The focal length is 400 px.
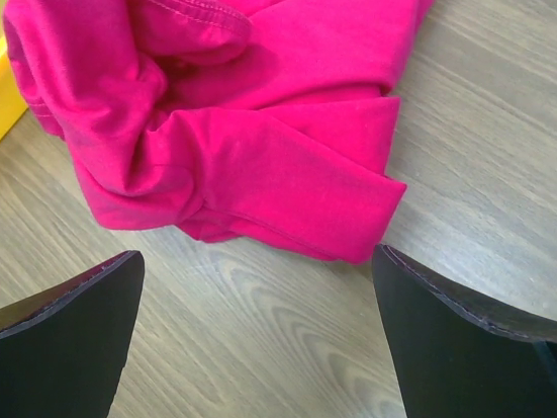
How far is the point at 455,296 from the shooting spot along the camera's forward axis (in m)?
0.095

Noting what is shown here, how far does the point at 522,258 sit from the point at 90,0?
0.881 ft

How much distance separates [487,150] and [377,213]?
0.092 m

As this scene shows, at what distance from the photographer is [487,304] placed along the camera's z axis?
91mm

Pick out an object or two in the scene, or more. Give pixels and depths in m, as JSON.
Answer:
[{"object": "t-shirt", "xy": [238, 140], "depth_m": 0.231}]

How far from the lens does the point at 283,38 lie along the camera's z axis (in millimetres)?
242

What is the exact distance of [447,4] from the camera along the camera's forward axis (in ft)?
0.872

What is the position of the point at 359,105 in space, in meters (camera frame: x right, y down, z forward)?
(0.045, -0.057, 0.221)

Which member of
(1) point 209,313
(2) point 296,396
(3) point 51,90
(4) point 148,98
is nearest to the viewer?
(3) point 51,90

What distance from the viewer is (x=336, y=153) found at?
0.719ft

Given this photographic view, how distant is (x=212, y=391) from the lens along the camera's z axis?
0.278 m

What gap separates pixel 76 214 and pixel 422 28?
0.979ft

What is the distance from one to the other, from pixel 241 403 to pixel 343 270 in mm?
115

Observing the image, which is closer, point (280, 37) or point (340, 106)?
point (340, 106)

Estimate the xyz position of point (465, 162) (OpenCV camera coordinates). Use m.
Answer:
(0.118, -0.029, 0.253)

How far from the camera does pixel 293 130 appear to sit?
22.4 cm

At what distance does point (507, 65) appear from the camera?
25.2 cm

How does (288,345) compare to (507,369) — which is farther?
(288,345)
